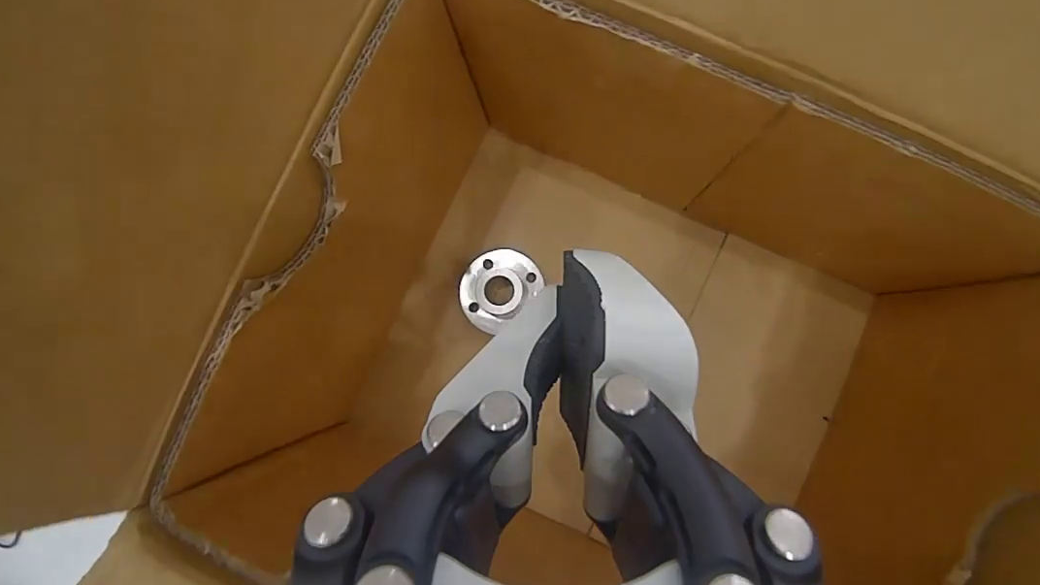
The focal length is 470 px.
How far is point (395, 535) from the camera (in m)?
0.065
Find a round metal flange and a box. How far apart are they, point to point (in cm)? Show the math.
Round metal flange: pixel (502, 278), depth ≈ 30.3 cm
Box: pixel (868, 76), depth ≈ 14.4 cm
Difference in the image plane ≈ 15.4 cm
Depth difference = 30.3 − 14.4 = 15.9 cm
Total distance = √(difference in the image plane² + depth difference²) = √(15.4² + 15.9²) = 22.1 cm
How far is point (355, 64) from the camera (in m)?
0.165
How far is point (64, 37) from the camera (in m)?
0.090
